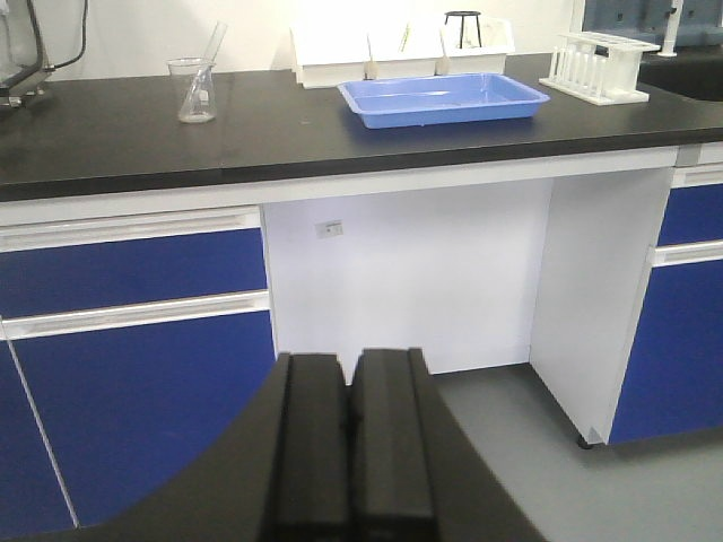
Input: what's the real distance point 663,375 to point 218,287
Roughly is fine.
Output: roughly 0.86 metres
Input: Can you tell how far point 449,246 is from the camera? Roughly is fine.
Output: roughly 1.30 metres
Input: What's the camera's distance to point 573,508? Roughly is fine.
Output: roughly 1.12 metres
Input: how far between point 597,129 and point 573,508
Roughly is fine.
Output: roughly 0.75 metres
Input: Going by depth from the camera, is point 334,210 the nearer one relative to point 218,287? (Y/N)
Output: N
